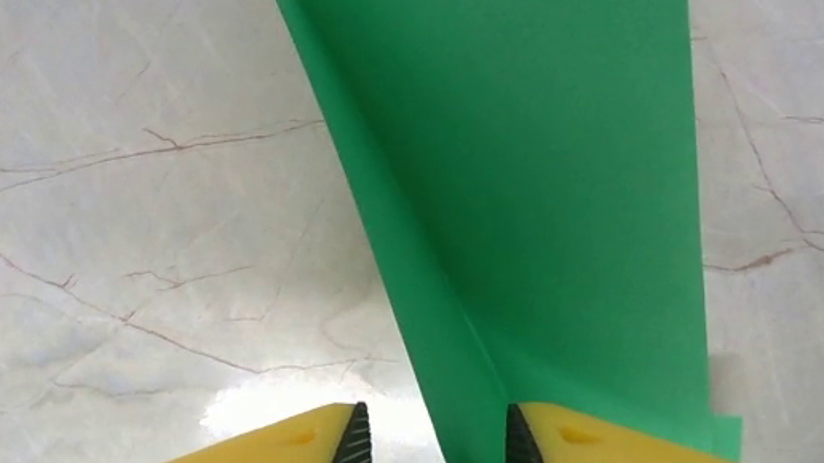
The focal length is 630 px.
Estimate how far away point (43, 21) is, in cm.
12.4
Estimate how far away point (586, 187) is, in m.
0.131
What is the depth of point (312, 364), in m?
0.136
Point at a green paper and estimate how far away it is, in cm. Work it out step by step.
Pixel: (499, 72)
Opposite edges: (369, 238), (692, 116)
Apparent size = √((692 − 369)² + (238 − 116)²) = 345 px
Real size ≈ 7.1 cm
Depth = focal length × real size ÷ apparent size = 630 × 7.1 ÷ 345 = 13.0 cm
